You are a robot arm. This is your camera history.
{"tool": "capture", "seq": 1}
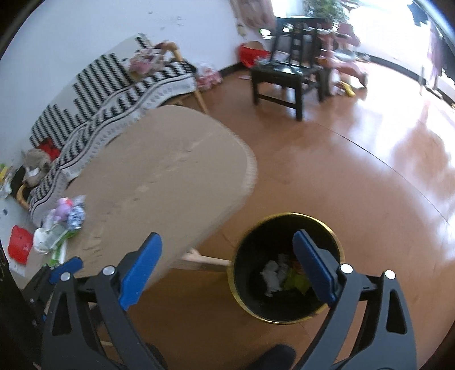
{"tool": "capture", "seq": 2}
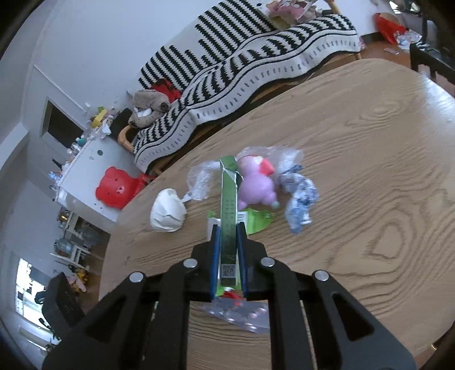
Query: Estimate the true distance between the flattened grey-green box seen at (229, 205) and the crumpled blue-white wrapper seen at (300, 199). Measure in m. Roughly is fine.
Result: 0.09
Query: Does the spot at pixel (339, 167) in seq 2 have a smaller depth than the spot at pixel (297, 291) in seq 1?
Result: yes
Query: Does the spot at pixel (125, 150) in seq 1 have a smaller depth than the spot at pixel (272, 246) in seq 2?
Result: no
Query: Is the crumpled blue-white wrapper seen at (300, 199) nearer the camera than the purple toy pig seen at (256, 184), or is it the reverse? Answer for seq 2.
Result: crumpled blue-white wrapper
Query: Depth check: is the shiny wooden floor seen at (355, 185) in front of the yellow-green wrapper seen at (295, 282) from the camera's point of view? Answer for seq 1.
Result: no
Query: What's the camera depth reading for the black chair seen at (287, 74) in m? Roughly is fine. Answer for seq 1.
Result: 0.82
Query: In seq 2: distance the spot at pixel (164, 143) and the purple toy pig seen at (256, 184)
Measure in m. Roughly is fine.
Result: 0.95
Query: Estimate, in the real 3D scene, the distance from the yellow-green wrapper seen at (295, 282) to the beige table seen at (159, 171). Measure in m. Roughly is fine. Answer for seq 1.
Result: 0.49
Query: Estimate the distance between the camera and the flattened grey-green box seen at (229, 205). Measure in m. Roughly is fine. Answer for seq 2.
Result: 0.13
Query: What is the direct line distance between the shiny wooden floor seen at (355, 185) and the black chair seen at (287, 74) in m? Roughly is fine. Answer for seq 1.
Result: 0.71
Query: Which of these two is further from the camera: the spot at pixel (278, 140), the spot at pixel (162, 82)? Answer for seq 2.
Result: spot at pixel (162, 82)
